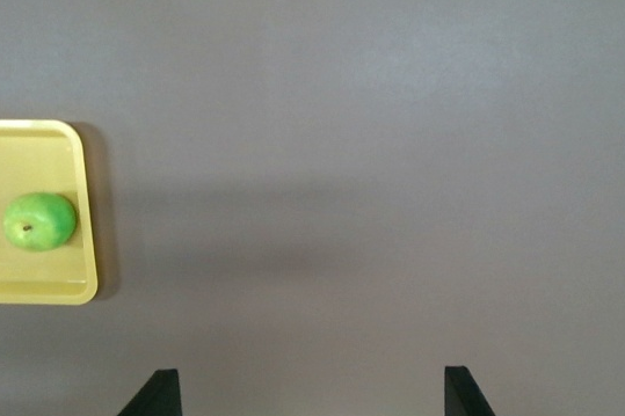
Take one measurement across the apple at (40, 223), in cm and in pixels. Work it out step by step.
Actual size ≈ 7.8 cm
Opposite edges: (40, 192), (40, 250)
Apparent size = 250 - 192 = 58 px
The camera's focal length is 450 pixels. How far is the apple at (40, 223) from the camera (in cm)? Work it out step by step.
Depth = focal length * actual size / apparent size = 450 * 7.8 / 58 = 60.5 cm
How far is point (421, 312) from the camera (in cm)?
65.8
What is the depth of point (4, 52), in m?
0.60
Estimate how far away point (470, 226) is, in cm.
62.6
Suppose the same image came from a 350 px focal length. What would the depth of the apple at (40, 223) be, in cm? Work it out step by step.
Depth = focal length * actual size / apparent size = 350 * 7.8 / 58 = 47.1 cm
